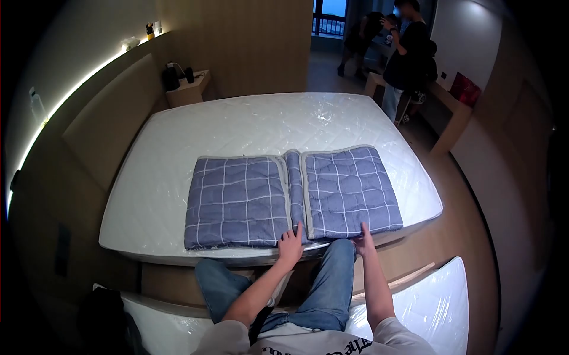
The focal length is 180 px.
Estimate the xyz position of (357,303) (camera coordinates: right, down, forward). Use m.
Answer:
(0.290, 0.499, 0.539)

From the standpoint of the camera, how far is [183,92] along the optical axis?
1443mm

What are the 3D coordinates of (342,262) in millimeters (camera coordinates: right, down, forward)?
(192, 279, 525)

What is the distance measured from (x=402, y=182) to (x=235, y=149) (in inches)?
34.70

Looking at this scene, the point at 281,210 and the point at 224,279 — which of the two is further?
the point at 281,210

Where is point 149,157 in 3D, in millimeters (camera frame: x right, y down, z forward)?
(-783, -110, 858)

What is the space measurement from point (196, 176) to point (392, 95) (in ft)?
4.747

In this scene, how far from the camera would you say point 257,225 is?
2.061 feet

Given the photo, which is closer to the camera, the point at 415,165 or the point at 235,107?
the point at 415,165

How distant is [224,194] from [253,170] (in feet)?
0.517

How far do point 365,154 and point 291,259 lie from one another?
1.885 feet

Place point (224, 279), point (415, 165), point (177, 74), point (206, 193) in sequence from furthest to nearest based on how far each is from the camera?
point (177, 74)
point (415, 165)
point (206, 193)
point (224, 279)

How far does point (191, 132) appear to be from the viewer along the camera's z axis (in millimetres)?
986

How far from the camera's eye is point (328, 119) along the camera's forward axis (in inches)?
42.05

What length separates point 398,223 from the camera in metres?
0.608

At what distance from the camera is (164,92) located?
136.7 cm

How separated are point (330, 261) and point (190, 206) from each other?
556mm

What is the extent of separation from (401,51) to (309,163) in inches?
41.69

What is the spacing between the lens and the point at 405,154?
0.923 meters

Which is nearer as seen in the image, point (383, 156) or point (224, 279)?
point (224, 279)

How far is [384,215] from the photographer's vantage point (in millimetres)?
618

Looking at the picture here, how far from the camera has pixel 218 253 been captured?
613 mm

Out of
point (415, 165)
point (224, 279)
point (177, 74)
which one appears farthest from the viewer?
point (177, 74)
